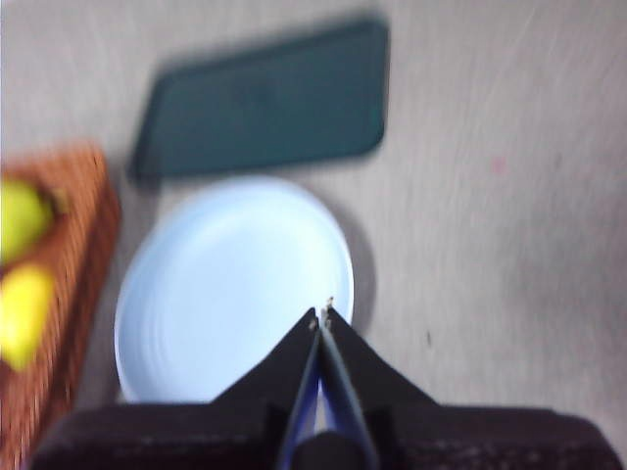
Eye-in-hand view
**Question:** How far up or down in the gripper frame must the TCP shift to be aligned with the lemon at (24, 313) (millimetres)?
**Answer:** down 123mm

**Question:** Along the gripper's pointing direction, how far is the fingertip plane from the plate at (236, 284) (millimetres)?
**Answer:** 217mm

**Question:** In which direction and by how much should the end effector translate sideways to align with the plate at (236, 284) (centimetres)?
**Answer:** left 7.0cm

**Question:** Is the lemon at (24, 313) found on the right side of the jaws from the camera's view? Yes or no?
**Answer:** no

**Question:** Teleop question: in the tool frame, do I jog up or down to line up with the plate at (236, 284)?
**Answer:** down

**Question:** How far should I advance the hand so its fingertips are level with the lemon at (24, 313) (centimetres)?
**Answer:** 21.4cm

